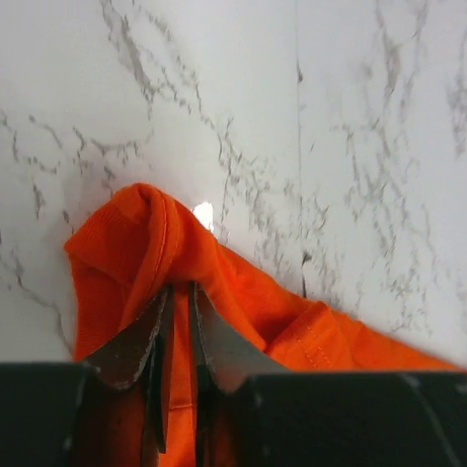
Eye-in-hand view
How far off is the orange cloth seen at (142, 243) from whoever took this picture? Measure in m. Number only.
0.14

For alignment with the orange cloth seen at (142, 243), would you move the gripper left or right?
left

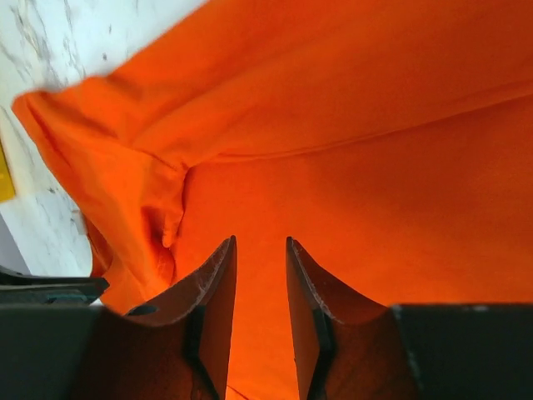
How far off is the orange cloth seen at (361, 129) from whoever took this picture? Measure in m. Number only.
0.15

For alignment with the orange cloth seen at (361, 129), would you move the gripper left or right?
right

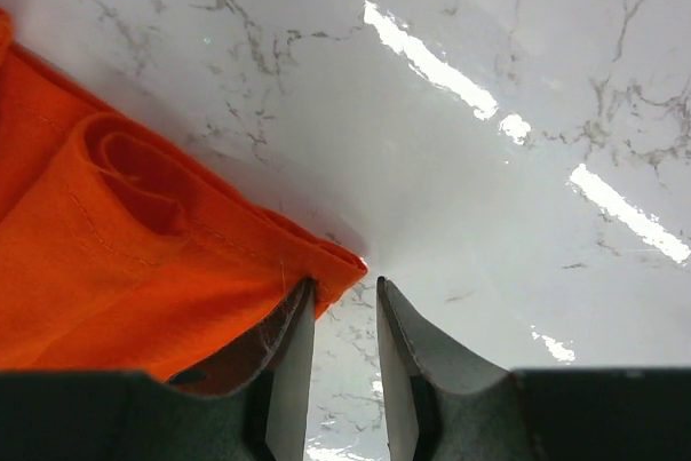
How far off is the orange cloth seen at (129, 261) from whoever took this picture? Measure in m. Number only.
0.13

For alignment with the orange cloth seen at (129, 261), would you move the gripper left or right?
left

